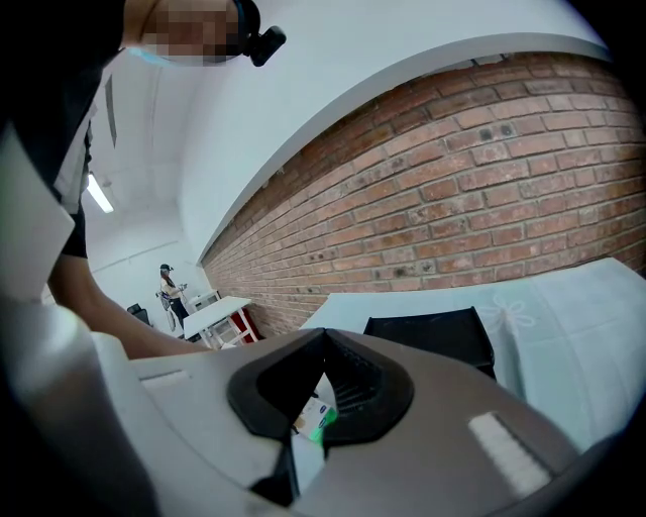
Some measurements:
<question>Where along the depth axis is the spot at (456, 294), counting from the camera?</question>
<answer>It's 0.383 m away.</answer>
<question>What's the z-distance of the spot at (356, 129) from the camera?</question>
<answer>The spot at (356, 129) sits about 0.431 m away.</answer>
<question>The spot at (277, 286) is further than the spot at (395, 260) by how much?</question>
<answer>Close to 0.546 m.</answer>
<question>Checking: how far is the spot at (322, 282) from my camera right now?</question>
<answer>Depth: 0.767 m.</answer>
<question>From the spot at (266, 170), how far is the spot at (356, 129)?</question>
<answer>~0.411 m</answer>
